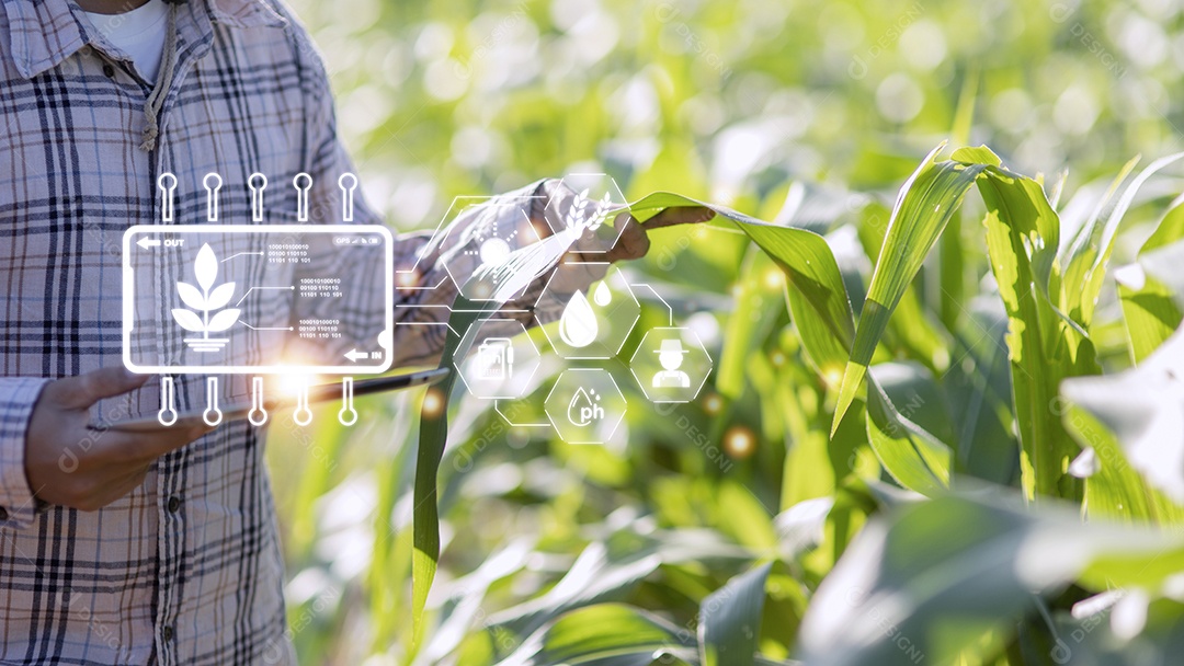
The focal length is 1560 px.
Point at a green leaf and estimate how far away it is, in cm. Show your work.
Location: (437, 414)
Edges: (416, 641), (515, 251)
Apparent size = √((515 - 416)² + (641 - 251)²) = 402 px
Physical size ≈ 26.6 cm
Distance from the camera = focal length · physical size / apparent size = 1560 · 26.6 / 402 = 103.2 cm
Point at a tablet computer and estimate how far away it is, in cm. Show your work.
Location: (284, 400)
Edges: (97, 428), (447, 371)
Apparent size = √((447 - 97)² + (428 - 371)²) = 355 px
Physical size ≈ 24.6 cm
Distance from the camera = focal length · physical size / apparent size = 1560 · 24.6 / 355 = 108.1 cm
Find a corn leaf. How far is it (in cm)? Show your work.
Location: (904, 256)
Edges: (831, 432), (943, 144)
Apparent size = √((943 - 831)² + (432 - 144)²) = 309 px
Physical size ≈ 20.2 cm
Distance from the camera = focal length · physical size / apparent size = 1560 · 20.2 / 309 = 102.0 cm
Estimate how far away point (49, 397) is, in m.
1.049
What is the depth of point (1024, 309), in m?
1.098
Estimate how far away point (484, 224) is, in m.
1.196
